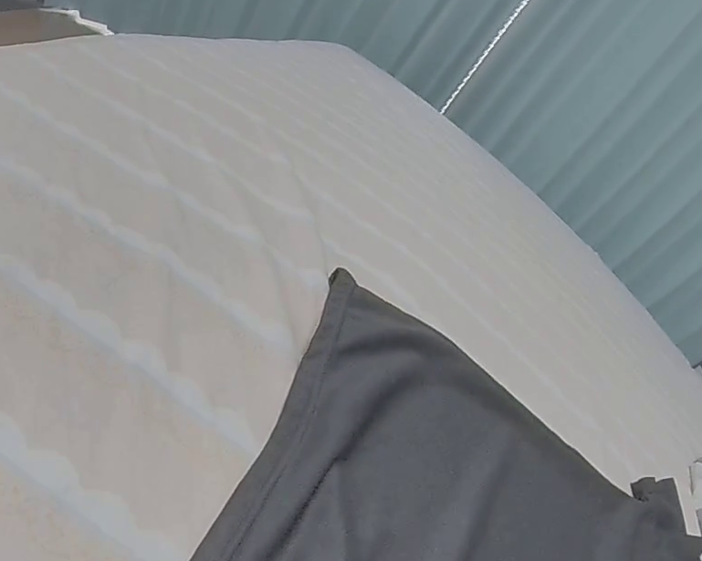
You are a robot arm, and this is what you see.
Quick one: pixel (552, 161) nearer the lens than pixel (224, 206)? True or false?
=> false
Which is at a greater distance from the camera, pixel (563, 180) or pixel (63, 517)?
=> pixel (563, 180)
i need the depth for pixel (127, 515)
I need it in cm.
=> 15.7 centimetres
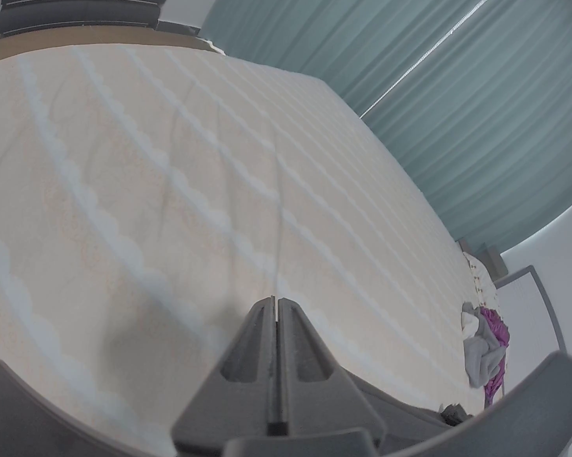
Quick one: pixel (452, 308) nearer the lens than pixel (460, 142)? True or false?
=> true
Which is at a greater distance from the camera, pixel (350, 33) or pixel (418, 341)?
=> pixel (350, 33)
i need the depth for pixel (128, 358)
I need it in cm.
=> 9.2 centimetres
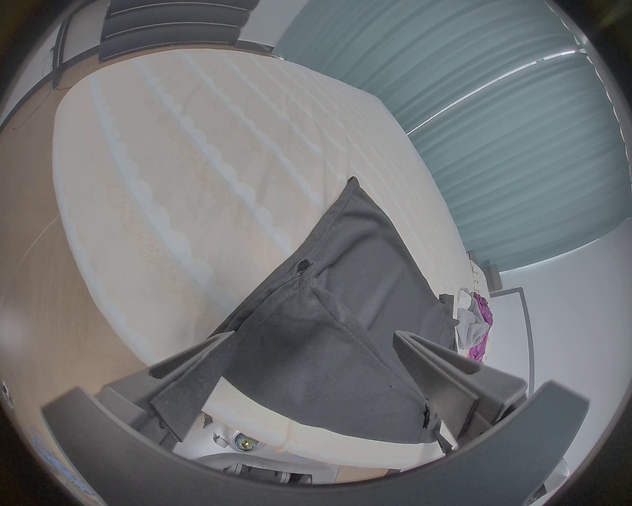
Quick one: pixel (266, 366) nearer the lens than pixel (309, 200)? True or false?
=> true
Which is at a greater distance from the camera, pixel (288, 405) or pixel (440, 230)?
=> pixel (440, 230)
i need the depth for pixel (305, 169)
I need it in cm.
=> 21.6 centimetres
